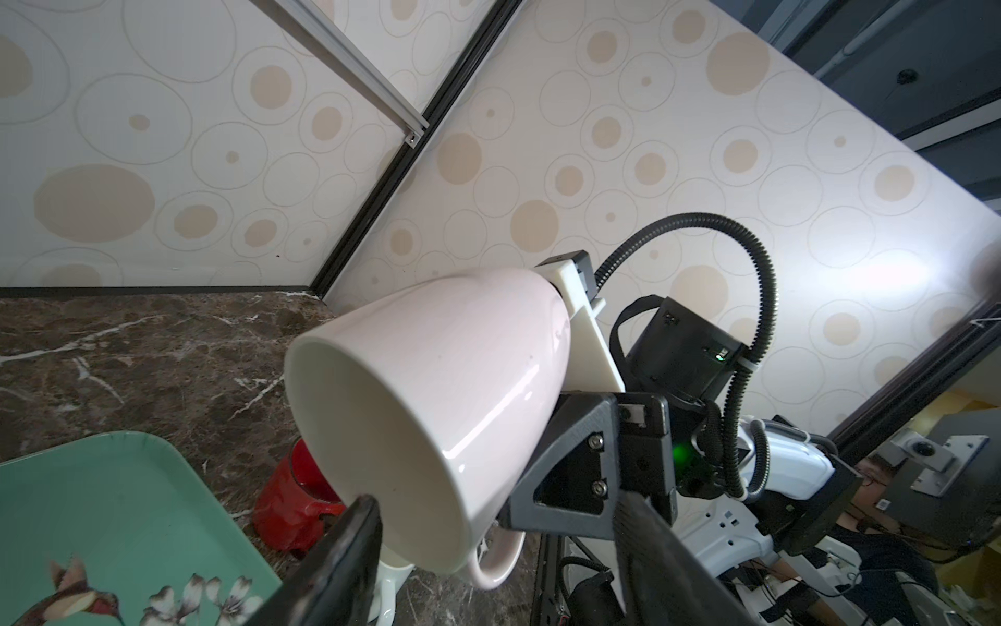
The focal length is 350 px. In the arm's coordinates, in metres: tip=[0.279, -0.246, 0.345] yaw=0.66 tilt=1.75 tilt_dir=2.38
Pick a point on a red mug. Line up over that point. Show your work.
Red mug: pixel (297, 496)
Spot straight below the gripper: (489, 518)
Offset right in the image ≈ -0.042 m
Offset up in the image ≈ 0.214 m
Image right, in the arm's axes = (cos(yaw), sin(yaw)) = (cos(0.66), sin(0.66)) = (0.790, 0.613)
Image up, in the arm's axes = (-sin(yaw), cos(yaw)) = (-0.613, 0.790)
Move = offset right × image right + offset up × image up = -0.042 × (0.790, 0.613) + 0.214 × (-0.613, 0.790) = (-0.164, 0.143) m
New position = tip + move = (0.279, -0.246) + (-0.164, 0.143) = (0.115, -0.103) m
Distance to move = √((-0.164)² + 0.143²) = 0.218 m
Lined up before moving (within 0.02 m)? 0.218 ≥ 0.02, so no
